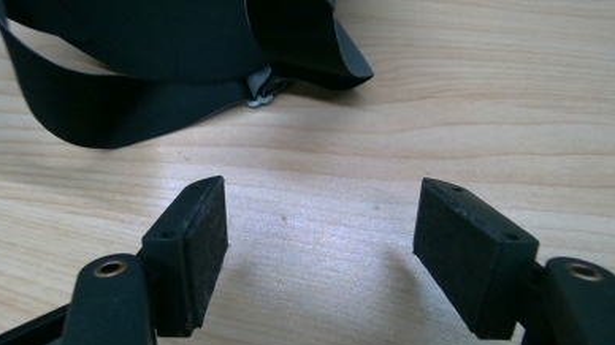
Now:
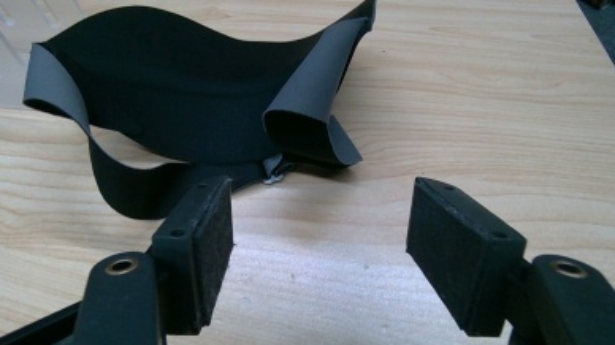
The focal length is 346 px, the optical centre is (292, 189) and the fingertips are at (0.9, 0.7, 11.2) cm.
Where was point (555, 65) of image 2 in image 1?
out of view
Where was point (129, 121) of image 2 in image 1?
[73, 22]
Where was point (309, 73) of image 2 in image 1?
out of view
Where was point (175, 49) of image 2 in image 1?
out of view
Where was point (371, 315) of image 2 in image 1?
[384, 266]
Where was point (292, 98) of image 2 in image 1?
out of view
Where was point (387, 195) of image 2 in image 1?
[402, 122]
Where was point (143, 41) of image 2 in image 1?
out of view
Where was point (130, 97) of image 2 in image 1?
out of view
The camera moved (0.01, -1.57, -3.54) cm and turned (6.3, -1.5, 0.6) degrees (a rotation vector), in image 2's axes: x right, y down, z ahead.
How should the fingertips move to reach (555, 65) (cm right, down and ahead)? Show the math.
Same point in image 1: out of view, so can't triangulate
Depth ≈ 24.3 cm
Right of the camera ≈ 18.7 cm
Down from the camera ≈ -8.8 cm
Offset = (right, down, depth) - fingertips = (18.7, -8.8, 24.3) - (0.9, 0.7, 11.2) = (17.8, -9.5, 13.1) cm
Is that point where the fingertips would close? no
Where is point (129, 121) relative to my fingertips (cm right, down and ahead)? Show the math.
Same point in image 1: (73, 22)
Lens distortion: small
Corrected for the turn = (73, 22) rotated by (-6.3, 1.5, -0.6) degrees = (93, 71)
Parallax in y = 71 - 121 = -50 px
Pixels from centre = 71 - 189 = -118 px
Depth = (focal length × move down - pixels from centre × move ahead) / parallax = (346 × (-1.57) - (-118) × (-3.54)) / (-50) = (-543.22 - 417.72) / (-50) = -960.94 / (-50) = 19.2 cm
Right of the camera = (x - centre x) × depth / focal length = (129 - 292) × 19.2 / 346 = -9.0 cm
Down from the camera = (y - centre y) × depth / focal length = (121 - 189) × 19.2 / 346 = -3.8 cm
Offset = (right, down, depth) - fingertips = (-9.0, -3.8, 19.2) - (0.9, 0.7, 11.2) = (-9.9, -4.5, 8.0) cm
Is that point where the fingertips would close? no
